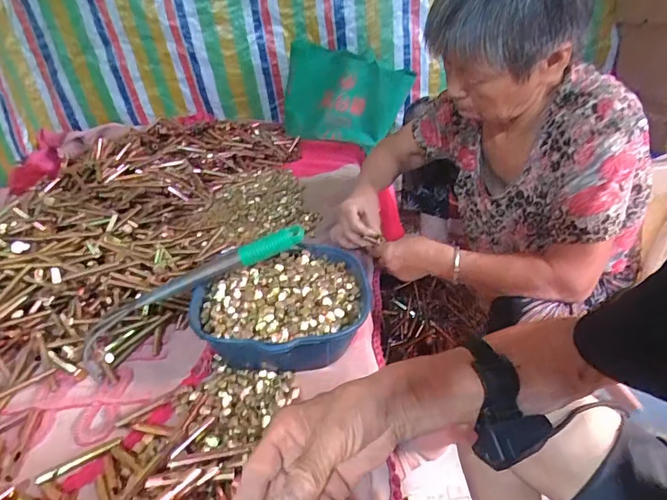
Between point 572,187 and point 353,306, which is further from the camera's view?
point 572,187

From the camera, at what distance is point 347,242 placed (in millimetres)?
839

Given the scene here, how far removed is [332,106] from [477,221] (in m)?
0.629

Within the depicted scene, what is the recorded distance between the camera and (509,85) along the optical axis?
24.85 inches

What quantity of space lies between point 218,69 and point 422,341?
3.158ft

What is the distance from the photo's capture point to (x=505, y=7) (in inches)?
21.82

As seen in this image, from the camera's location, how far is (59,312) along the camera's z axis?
27.63 inches

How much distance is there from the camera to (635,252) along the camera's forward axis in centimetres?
86.8

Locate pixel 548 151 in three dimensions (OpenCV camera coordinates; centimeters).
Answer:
(33.2, -15.2, 70.3)

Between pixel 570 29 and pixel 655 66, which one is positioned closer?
pixel 570 29

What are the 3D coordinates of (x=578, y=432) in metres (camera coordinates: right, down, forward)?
(0.243, 0.181, 0.452)

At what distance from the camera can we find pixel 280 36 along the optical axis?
4.275ft

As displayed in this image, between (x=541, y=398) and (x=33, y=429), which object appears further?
(x=33, y=429)

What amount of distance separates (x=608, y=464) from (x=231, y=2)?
1342 mm

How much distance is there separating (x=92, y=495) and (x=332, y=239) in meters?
0.537

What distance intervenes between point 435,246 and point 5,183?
1.112 metres

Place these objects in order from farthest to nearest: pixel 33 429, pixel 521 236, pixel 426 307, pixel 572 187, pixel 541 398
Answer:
pixel 426 307, pixel 521 236, pixel 572 187, pixel 33 429, pixel 541 398

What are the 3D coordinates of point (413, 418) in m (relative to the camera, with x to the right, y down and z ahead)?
(0.065, 0.139, 0.374)

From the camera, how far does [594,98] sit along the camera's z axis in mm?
649

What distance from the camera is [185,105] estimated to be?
4.587 ft

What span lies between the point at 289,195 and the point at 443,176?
414 millimetres

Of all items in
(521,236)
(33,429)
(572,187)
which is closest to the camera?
(33,429)

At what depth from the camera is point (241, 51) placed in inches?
52.22
